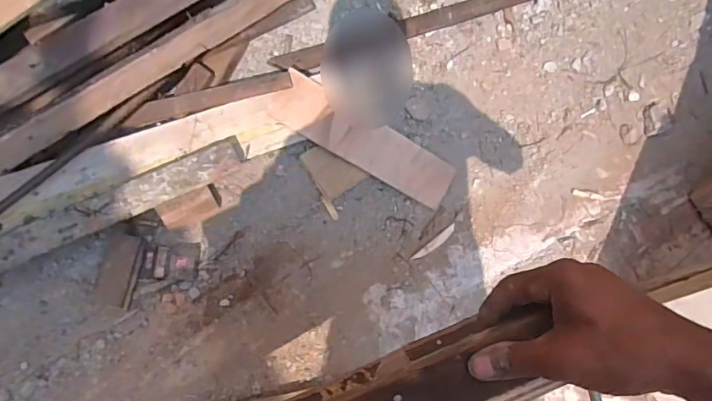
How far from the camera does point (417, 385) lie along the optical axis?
13.45 inches

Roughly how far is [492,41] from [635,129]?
388mm

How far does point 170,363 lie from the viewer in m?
0.927

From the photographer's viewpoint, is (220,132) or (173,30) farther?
(220,132)

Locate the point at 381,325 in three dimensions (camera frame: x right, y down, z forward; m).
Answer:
(0.053, 0.257, 0.988)

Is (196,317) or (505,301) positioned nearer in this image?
(505,301)

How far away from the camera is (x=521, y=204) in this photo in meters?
1.074

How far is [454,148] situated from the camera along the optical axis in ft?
3.538

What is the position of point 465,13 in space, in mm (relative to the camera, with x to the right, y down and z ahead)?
(237, -405, 1076)

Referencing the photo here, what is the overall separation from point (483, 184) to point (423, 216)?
15.7 cm

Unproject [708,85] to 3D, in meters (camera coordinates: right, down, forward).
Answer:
(0.837, -0.273, 1.158)

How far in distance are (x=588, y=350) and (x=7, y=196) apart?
3.116ft

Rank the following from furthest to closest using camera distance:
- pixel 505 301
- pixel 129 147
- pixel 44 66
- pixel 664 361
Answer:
pixel 129 147, pixel 44 66, pixel 505 301, pixel 664 361

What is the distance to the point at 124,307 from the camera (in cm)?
91.9

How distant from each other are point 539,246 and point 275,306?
22.86 inches

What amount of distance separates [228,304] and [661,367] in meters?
0.827

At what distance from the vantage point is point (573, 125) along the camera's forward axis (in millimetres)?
1112

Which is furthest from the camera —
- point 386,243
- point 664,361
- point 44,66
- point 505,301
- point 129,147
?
point 386,243

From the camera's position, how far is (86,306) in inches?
36.62

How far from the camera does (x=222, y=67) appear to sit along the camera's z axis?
996 mm

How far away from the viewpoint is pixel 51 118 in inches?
30.40

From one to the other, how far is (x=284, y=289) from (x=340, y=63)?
18.31 inches

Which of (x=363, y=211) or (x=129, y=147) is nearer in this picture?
(x=129, y=147)
